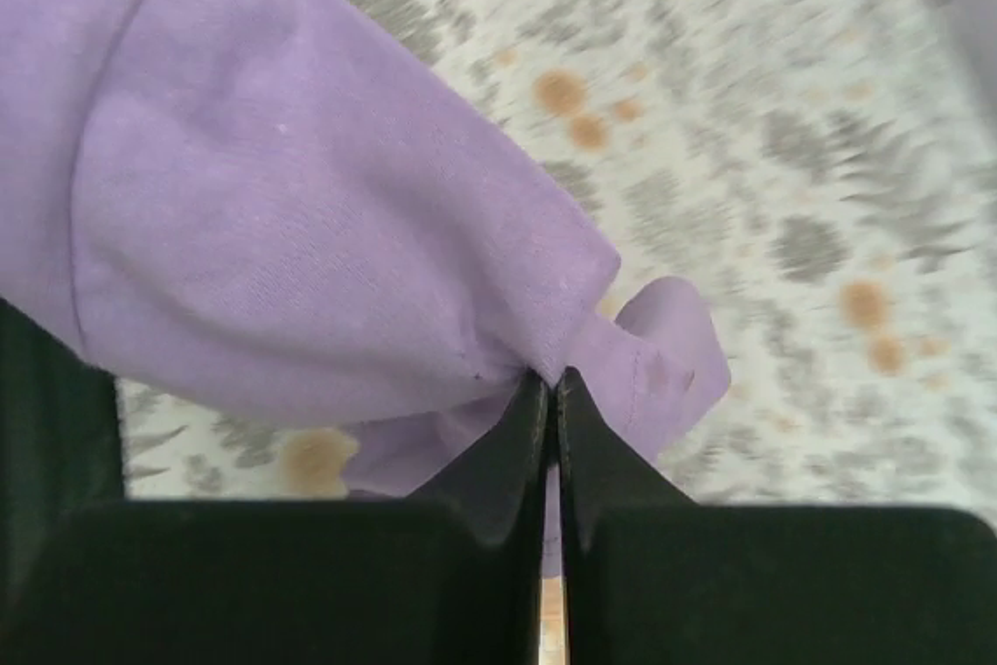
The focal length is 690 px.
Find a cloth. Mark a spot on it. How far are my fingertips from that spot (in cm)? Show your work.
Where the fingertips would meet: pixel (553, 381), depth ≈ 14.9 cm
Cloth: pixel (257, 219), depth ≈ 14.7 cm
Forward = object depth − fingertip depth = 14.7 − 14.9 = -0.2 cm
Right of the fingertips ≈ -6.3 cm
Down from the fingertips ≈ -3.5 cm
Distance = √(forward² + right² + down²) = √((-0.2)² + (-6.3)² + (-3.5)²) = 7.2 cm
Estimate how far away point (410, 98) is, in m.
0.151
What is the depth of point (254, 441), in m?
0.436
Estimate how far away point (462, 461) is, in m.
0.093
